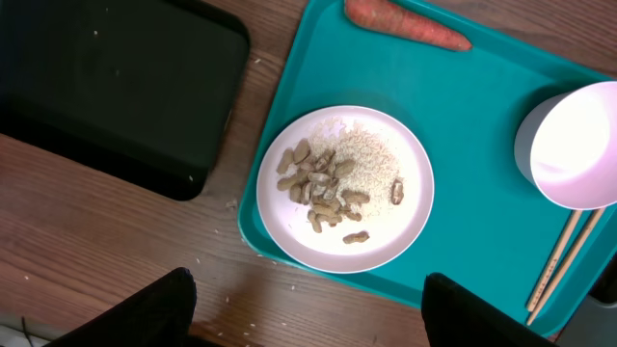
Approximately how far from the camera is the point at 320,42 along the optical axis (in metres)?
0.311

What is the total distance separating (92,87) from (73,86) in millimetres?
20

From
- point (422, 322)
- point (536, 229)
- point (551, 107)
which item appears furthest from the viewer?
point (422, 322)

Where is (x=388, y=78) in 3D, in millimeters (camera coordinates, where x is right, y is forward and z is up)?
(81, 319, 98)

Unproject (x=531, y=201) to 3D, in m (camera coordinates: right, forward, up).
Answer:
(0.249, 0.349, -0.031)

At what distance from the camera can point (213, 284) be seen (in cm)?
38.9

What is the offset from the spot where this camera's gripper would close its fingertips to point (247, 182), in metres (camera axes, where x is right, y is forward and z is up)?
(-0.066, 0.242, 0.025)

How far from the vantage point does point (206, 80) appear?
32.2 cm

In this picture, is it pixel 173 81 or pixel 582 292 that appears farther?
pixel 582 292

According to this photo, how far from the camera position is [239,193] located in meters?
0.357

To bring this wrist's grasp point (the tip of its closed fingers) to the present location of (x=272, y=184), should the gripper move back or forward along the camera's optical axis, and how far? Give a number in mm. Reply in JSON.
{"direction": "forward", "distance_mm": 248}

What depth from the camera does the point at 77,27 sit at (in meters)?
0.312

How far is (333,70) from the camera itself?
1.043 feet

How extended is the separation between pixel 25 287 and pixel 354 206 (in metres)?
0.428

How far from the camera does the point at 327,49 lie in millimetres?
313

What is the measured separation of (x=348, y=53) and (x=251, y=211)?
0.200m

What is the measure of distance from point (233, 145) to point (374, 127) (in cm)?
15.2

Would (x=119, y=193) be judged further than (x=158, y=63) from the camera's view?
Yes

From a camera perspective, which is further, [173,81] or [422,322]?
[422,322]

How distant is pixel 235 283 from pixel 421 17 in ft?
1.168

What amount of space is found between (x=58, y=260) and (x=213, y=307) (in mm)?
200

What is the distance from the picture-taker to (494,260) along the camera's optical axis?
369 mm

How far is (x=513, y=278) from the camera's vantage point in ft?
1.227

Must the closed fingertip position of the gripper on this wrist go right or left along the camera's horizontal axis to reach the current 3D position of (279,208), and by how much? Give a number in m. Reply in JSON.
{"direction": "left", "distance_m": 0.034}

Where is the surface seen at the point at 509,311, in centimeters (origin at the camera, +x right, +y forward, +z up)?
(24.9, 38.7, -17.2)

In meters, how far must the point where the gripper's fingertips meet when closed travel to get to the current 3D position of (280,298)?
0.323

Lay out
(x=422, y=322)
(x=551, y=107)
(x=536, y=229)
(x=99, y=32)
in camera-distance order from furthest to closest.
1. (x=422, y=322)
2. (x=536, y=229)
3. (x=99, y=32)
4. (x=551, y=107)
